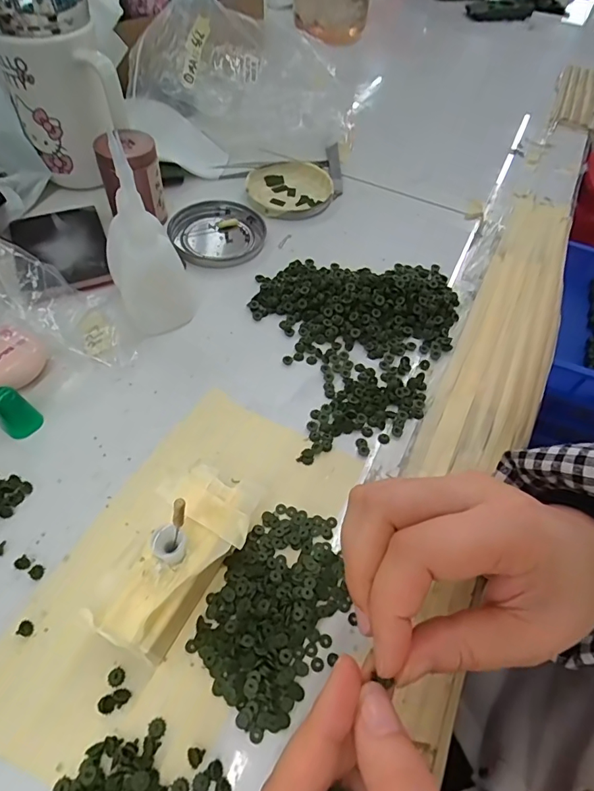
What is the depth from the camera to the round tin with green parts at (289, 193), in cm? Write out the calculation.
Edges: (246, 190), (333, 190)
Actual size across the line of sight ≈ 8.2 cm
Size in pixels = 333 - 246 = 87 px
Focal length ≈ 470 px
Depth = focal length × actual size / size in pixels = 470 × 8.2 / 87 = 44.3 cm
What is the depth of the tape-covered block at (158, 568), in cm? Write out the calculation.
Edges: (230, 480), (124, 649)
Actual size across the line of sight ≈ 9.5 cm
Size in pixels = √((230 - 124)² + (649 - 480)²) = 199 px
Depth = focal length × actual size / size in pixels = 470 × 9.5 / 199 = 22.4 cm
